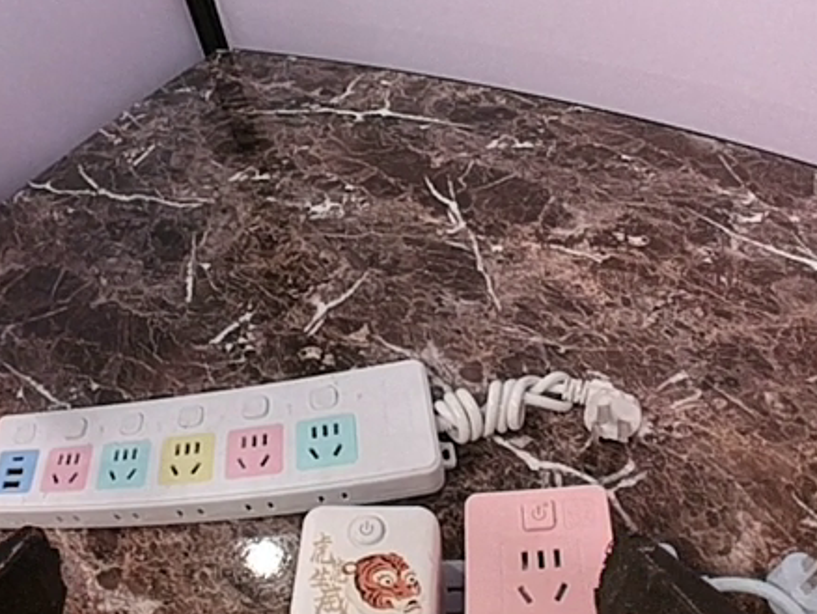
If the pink plug block at (538, 544) were exchanged with the white power strip, would the pink plug block at (538, 544) have to travel rightward in the camera's view?
Answer: No
Starting at the camera, which would the arm touch after the longer straight move, the white power strip or the pink plug block at (538, 544)?
Answer: The white power strip
If someone said the white power strip is to the right of the pink plug block at (538, 544) in this photo, would they be wrong?
Answer: Yes
Subtracting the camera distance of the pink plug block at (538, 544) from that of the white power strip, is the result positive or negative?
Answer: Positive
